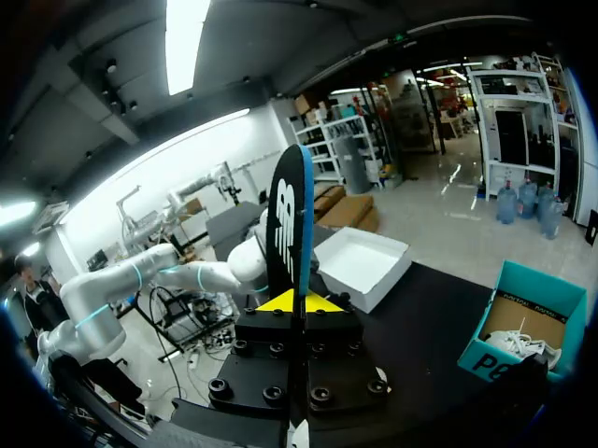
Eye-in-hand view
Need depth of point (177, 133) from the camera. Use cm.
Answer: Approximately 373.9 cm.
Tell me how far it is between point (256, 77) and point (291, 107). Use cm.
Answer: About 133.9 cm apart.
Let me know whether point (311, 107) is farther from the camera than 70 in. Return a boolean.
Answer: true
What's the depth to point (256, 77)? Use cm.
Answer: It's 416.5 cm away.
